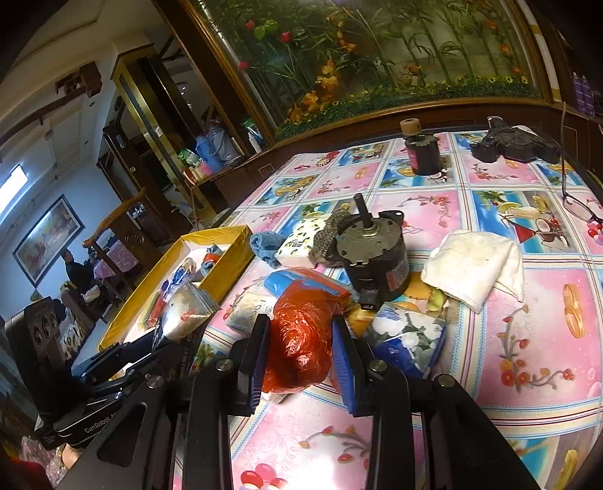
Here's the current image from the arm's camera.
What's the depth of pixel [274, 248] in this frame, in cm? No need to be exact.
~31 cm
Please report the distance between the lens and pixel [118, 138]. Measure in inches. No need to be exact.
~97 in
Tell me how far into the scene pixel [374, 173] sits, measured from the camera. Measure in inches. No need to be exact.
~16 in
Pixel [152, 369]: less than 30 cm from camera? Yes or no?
Yes
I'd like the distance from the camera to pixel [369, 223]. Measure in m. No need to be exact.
~0.18 m
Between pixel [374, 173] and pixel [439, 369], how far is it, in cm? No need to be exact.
~37 cm
